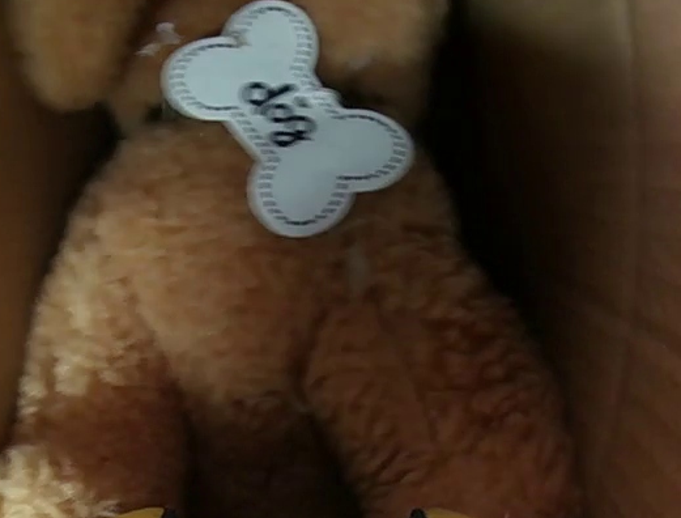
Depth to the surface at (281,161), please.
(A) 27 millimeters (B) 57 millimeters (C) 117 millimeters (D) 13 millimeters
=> C
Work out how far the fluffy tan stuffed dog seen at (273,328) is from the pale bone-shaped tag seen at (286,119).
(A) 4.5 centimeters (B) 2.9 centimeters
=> A
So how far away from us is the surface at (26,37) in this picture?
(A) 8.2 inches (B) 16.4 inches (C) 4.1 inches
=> C
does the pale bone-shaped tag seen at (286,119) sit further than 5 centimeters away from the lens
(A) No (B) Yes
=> B
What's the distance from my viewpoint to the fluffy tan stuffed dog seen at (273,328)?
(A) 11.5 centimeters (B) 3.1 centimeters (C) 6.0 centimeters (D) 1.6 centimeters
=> A
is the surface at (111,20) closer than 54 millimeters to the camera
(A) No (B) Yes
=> A
